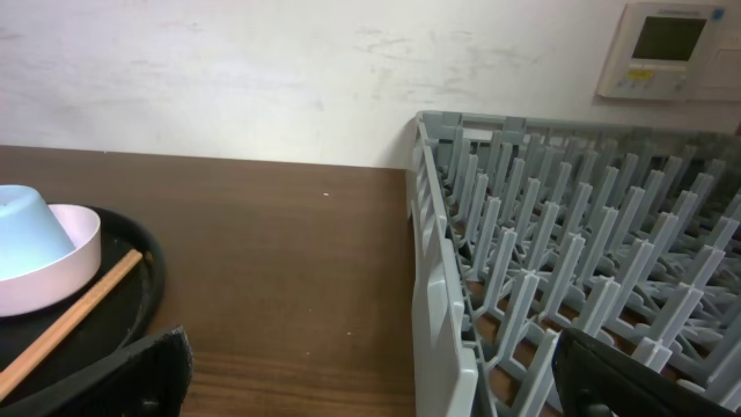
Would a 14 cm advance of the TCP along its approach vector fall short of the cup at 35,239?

yes

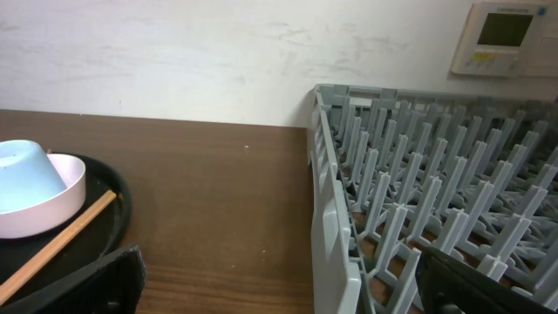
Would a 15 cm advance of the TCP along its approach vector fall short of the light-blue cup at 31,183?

yes

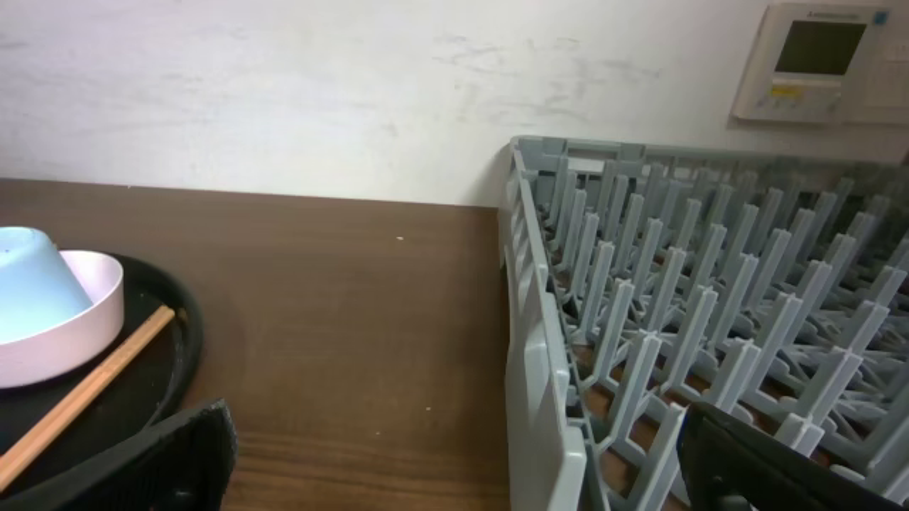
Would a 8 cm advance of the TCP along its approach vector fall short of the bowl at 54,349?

yes

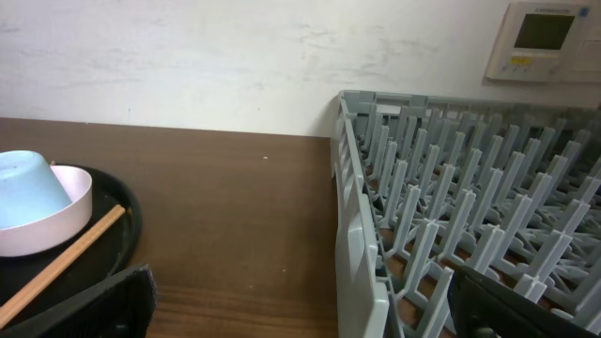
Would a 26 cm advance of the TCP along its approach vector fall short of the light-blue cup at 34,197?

no

